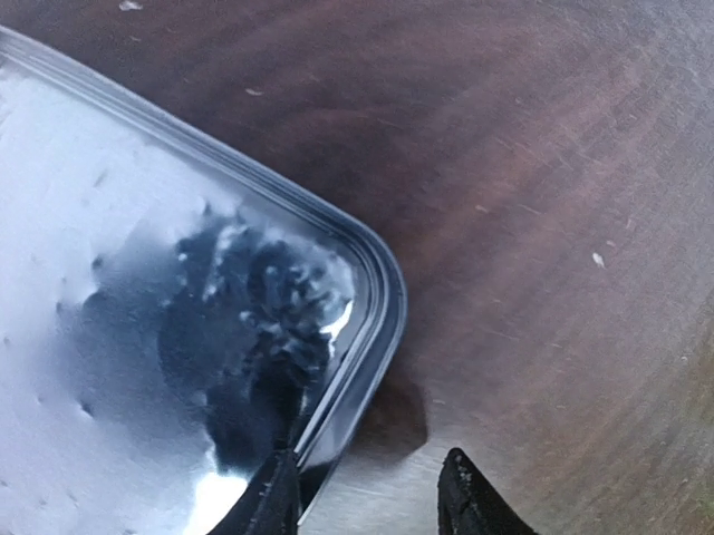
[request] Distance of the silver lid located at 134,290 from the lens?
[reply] It's about 8.4 centimetres away.
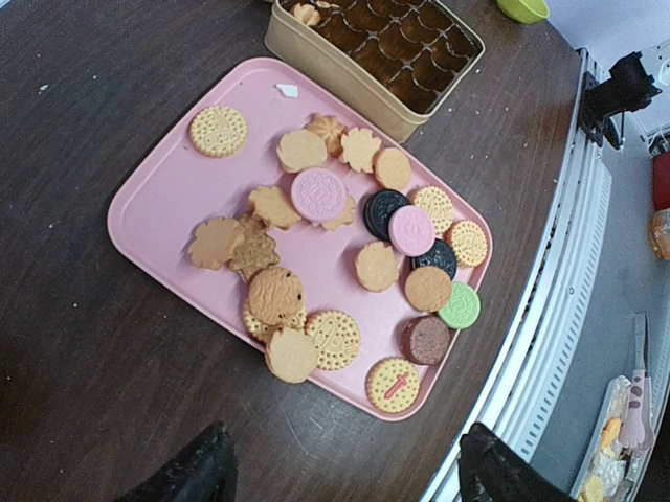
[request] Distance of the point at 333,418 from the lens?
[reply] It's about 27.2 centimetres away.
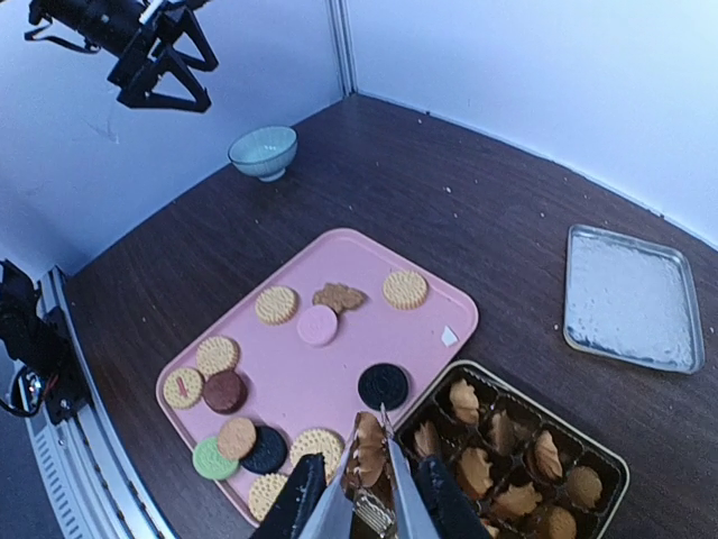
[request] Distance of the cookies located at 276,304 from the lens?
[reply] It's about 41.2 centimetres away.
